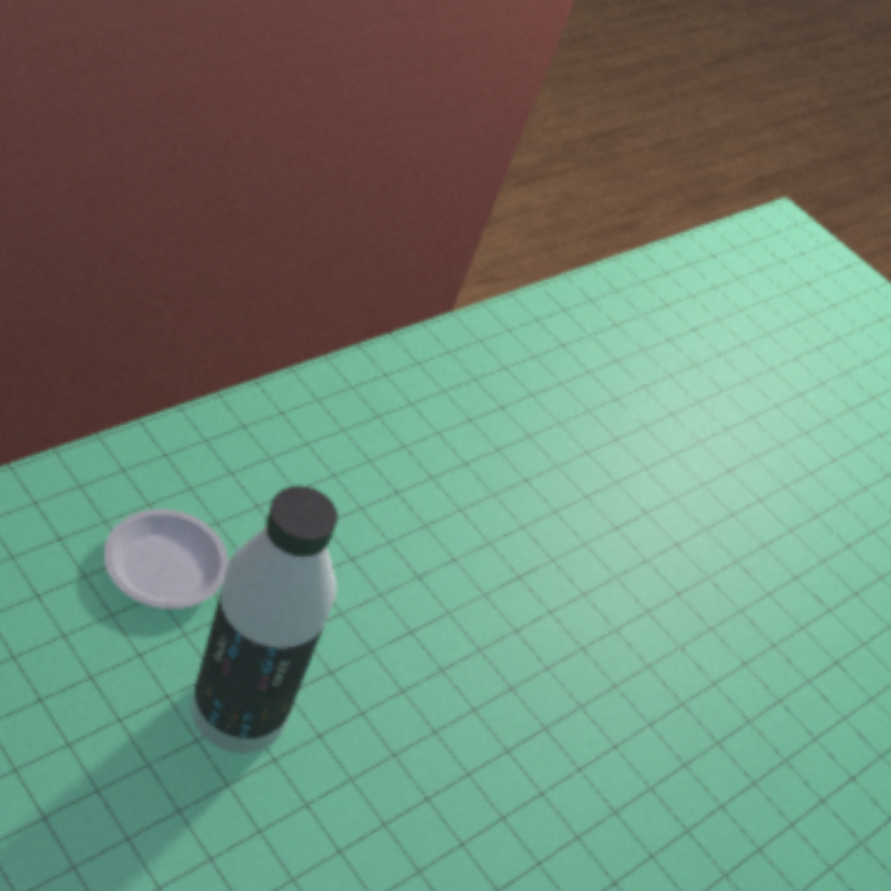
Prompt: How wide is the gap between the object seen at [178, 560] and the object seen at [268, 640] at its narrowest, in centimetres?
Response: about 3.7 centimeters

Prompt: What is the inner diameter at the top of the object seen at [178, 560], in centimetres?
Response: about 6.1 centimeters

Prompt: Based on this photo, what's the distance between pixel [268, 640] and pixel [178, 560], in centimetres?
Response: about 15.9 centimeters

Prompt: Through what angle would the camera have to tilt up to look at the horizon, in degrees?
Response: about 43°

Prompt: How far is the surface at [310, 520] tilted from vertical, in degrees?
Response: about 90°

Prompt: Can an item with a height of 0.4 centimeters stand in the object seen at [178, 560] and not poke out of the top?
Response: yes

